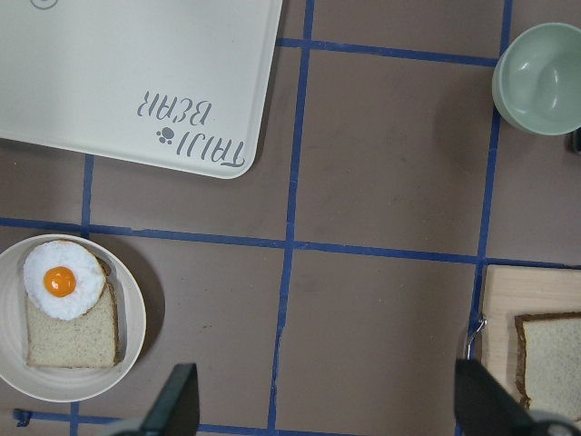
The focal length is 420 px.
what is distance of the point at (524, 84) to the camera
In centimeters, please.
About 49.1 centimeters from the camera.
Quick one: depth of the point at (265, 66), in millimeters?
Roughly 492 millimeters from the viewpoint.
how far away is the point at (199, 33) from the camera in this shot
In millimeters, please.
Approximately 490 millimeters.
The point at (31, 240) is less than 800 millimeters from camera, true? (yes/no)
yes
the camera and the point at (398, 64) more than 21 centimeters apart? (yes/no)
yes
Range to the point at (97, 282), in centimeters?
48.5 centimeters or so.
